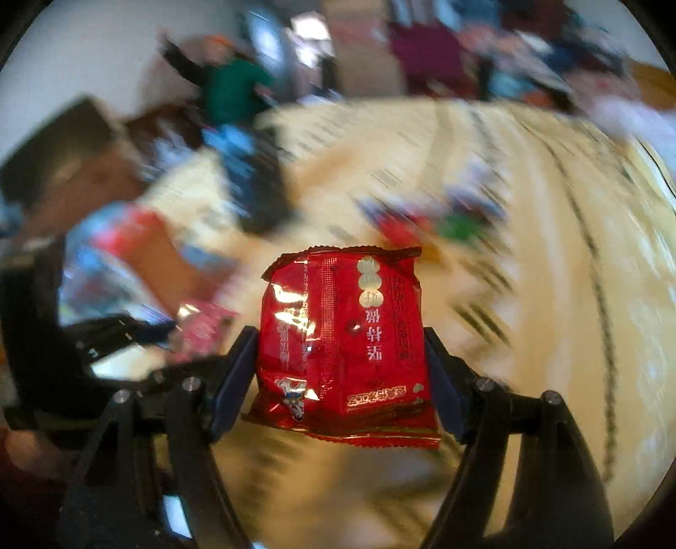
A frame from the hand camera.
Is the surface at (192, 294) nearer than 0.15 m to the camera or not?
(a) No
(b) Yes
a
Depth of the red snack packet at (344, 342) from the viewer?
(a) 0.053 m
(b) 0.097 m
b
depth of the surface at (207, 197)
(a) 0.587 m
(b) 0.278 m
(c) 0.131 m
a
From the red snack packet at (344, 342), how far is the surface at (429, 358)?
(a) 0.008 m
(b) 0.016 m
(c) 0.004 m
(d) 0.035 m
d
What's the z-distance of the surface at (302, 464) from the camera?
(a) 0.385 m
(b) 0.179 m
b
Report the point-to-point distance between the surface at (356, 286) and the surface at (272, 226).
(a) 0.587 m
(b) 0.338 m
b
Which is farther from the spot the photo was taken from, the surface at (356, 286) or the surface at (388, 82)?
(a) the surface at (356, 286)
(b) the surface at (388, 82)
b
